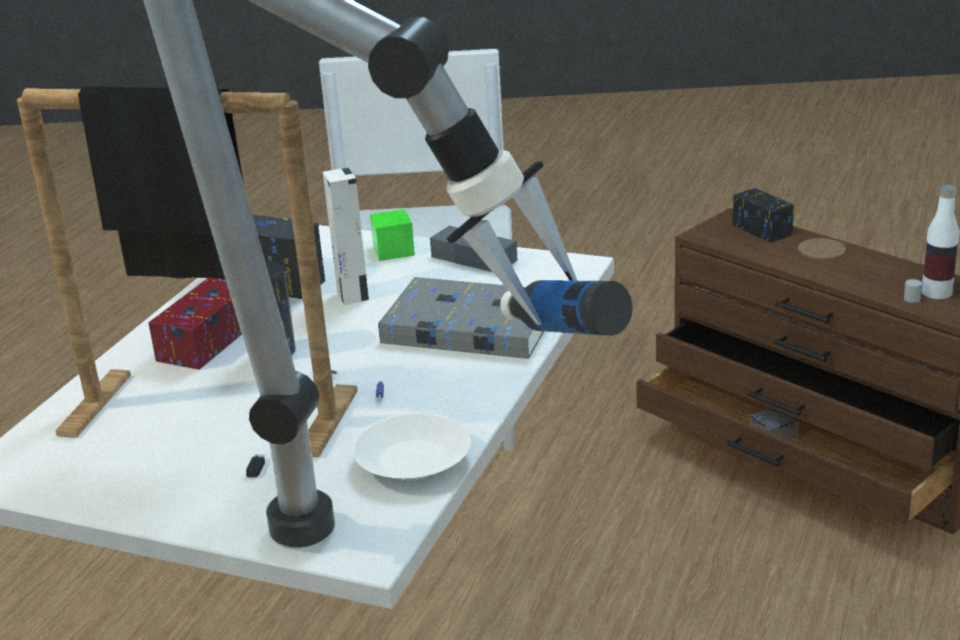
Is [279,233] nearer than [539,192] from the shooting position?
No

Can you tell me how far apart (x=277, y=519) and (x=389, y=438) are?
0.228 meters

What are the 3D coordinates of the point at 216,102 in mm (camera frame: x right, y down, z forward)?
(-258, -213, 1344)

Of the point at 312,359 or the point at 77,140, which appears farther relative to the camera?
the point at 77,140

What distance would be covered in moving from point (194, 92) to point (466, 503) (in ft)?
6.121

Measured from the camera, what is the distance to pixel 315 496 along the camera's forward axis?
1550 mm

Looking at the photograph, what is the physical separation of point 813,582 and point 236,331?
137.4 centimetres

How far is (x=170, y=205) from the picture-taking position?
165.9cm

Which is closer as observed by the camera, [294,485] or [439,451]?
[294,485]

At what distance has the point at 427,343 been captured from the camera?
6.361 ft

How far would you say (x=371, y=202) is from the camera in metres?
4.628

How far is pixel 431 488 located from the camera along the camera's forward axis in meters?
1.637

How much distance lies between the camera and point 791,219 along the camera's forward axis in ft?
10.061

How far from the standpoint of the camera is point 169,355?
1936 millimetres

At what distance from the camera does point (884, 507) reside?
275.0 cm

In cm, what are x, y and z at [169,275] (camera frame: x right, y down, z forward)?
(-39.5, -5.7, 174.7)

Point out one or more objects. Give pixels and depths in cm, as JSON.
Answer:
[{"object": "bottle", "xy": [574, 306], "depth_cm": 128.6}, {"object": "plug", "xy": [255, 465], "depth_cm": 168.6}]

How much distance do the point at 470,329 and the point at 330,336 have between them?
217 mm
